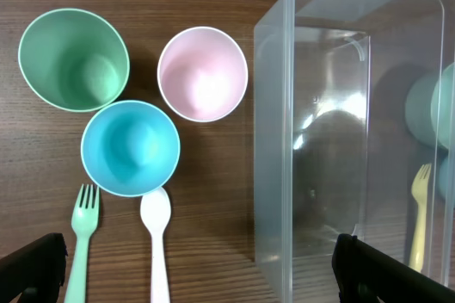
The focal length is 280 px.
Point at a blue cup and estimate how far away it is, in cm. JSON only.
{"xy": [130, 139], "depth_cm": 29.5}
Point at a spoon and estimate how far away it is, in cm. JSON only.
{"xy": [155, 200], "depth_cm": 30.5}
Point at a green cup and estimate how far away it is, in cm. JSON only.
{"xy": [73, 52], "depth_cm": 26.3}
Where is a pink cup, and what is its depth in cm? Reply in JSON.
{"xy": [203, 69], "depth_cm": 30.2}
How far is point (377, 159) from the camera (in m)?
0.373
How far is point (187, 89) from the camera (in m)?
0.308
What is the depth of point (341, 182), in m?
0.363
